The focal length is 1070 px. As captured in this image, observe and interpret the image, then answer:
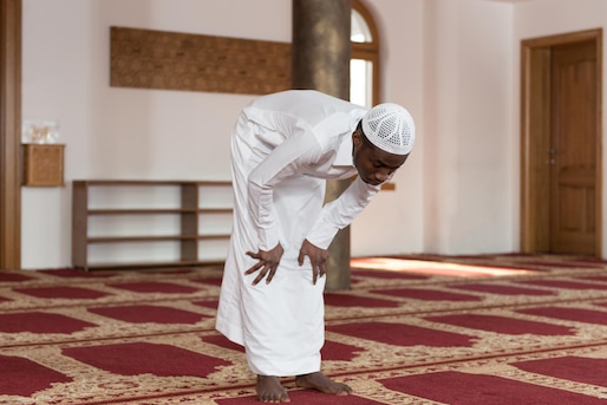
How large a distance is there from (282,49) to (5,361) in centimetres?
636

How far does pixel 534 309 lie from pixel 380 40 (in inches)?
214

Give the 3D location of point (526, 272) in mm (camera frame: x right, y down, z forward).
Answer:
(1872, 586, 8994)

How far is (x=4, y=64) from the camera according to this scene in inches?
349

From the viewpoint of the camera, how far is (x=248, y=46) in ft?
32.8

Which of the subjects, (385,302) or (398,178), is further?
(398,178)

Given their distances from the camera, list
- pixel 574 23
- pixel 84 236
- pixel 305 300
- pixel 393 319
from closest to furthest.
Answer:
pixel 305 300 → pixel 393 319 → pixel 84 236 → pixel 574 23

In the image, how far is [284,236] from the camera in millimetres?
3586

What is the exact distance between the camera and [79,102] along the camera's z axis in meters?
9.19

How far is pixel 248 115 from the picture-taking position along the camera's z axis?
366 centimetres

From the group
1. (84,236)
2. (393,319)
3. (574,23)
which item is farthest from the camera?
(574,23)

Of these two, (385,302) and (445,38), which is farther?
(445,38)

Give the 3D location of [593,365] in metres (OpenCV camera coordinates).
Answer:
(1.16, 0.65, 4.27)

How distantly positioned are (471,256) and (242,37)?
10.5 ft

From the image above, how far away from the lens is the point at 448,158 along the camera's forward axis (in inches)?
440

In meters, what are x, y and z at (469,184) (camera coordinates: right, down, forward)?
(1.75, -0.19, 11.31)

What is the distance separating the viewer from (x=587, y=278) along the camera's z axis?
834 cm

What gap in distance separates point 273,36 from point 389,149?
283 inches

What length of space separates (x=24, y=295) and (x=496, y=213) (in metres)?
6.09

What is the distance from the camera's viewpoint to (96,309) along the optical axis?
20.1 feet

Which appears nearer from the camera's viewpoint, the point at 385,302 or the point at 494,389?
the point at 494,389

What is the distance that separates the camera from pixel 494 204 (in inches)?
455

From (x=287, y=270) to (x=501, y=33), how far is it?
27.9ft
